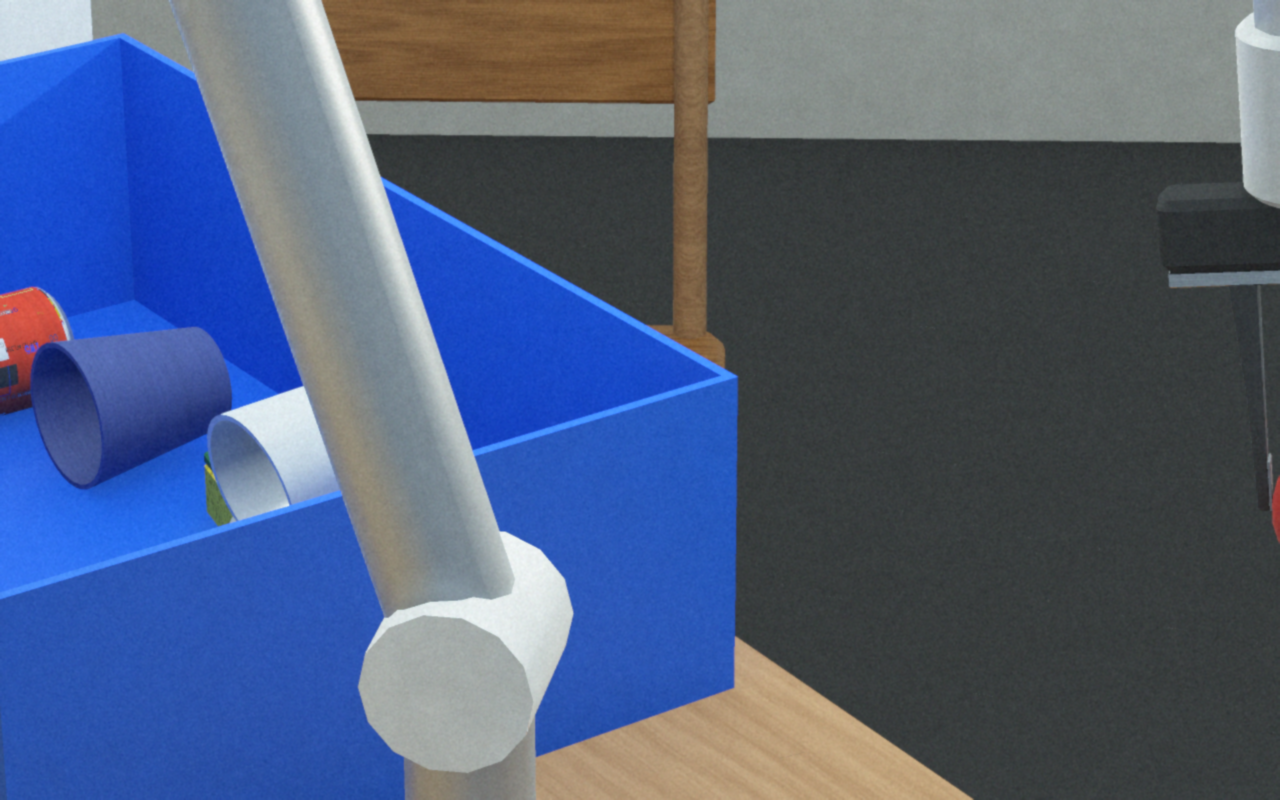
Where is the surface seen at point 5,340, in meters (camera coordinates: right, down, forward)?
(-0.353, -0.033, 2.316)

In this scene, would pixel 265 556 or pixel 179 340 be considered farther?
pixel 179 340

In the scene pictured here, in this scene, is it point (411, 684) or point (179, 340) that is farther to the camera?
point (179, 340)

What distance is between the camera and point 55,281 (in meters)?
2.465

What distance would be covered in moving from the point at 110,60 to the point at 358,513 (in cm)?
83.8

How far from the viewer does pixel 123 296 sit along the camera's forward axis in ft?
8.195

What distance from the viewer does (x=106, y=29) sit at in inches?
203.46

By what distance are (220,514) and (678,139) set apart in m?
1.279

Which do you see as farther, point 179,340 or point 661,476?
point 179,340

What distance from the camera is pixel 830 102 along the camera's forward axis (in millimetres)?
5183

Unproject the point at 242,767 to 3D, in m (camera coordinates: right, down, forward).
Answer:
(-0.182, 0.168, 1.900)

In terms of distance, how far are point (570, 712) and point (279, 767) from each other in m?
0.165

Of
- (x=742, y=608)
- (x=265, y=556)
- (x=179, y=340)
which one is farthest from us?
(x=742, y=608)

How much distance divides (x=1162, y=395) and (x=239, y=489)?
259.0cm

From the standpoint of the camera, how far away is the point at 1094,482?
4.307 metres

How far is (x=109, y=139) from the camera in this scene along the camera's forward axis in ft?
8.050

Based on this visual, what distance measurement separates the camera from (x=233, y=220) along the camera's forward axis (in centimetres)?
237.3

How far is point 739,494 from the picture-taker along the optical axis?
4282 millimetres

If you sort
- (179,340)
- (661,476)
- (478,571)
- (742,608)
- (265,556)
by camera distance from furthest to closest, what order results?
1. (742,608)
2. (179,340)
3. (661,476)
4. (265,556)
5. (478,571)

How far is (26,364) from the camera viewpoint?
2321 mm

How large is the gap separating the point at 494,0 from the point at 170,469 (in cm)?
117.5

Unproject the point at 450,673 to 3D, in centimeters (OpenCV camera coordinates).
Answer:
(-7.6, 10.9, 166.1)

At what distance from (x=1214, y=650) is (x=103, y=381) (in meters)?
1.952
